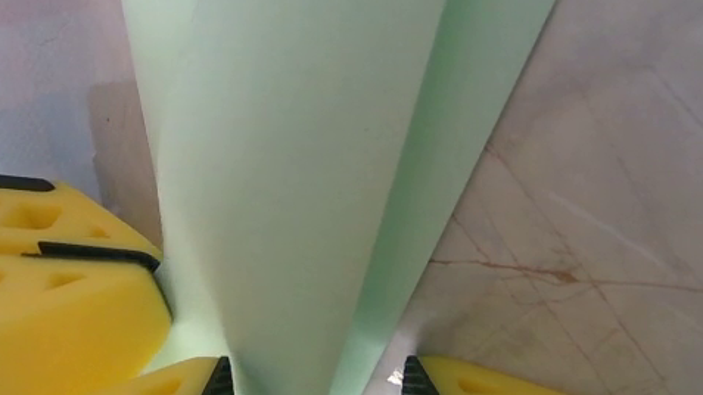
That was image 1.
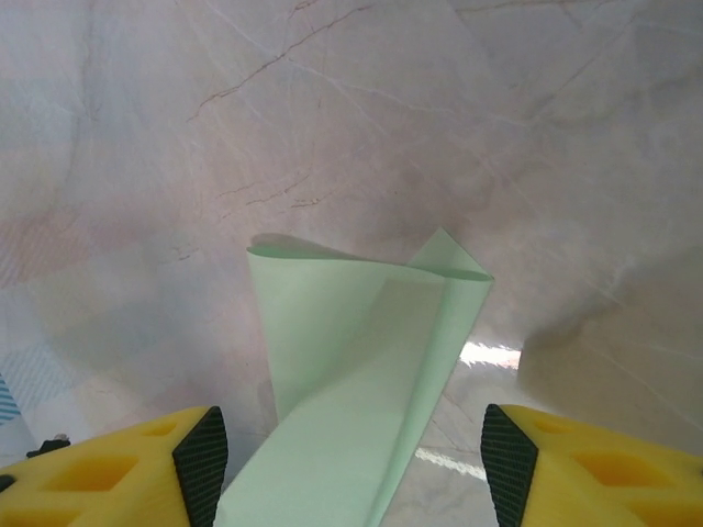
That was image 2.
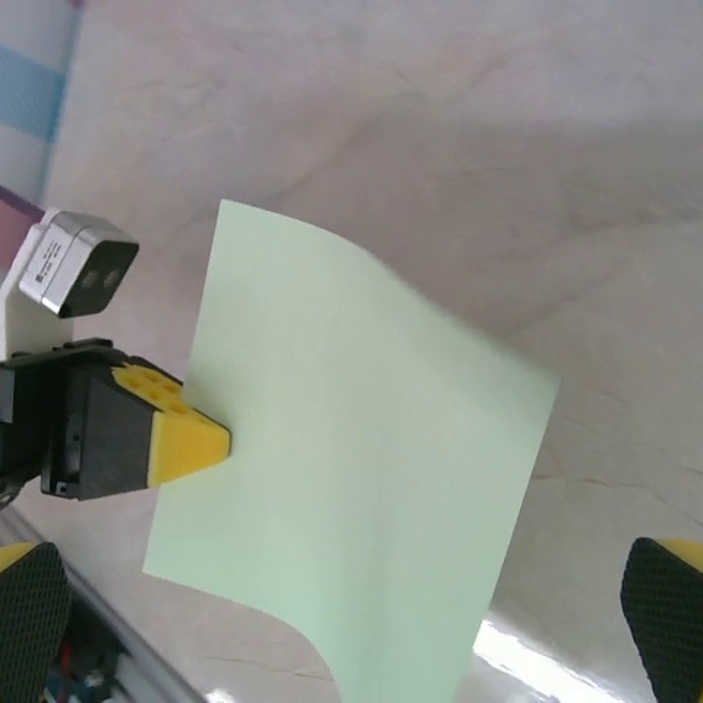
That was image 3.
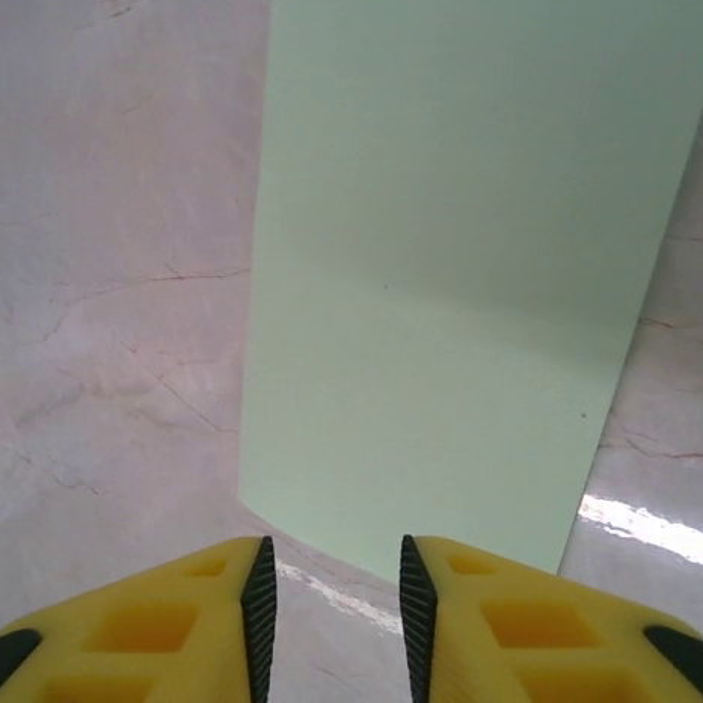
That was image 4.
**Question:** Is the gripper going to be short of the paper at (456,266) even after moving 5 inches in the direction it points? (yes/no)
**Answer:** No.

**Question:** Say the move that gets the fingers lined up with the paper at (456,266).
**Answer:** 1 inch to the right, 1 inch up.

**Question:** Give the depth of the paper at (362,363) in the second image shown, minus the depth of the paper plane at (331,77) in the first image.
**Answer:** 2 inches.

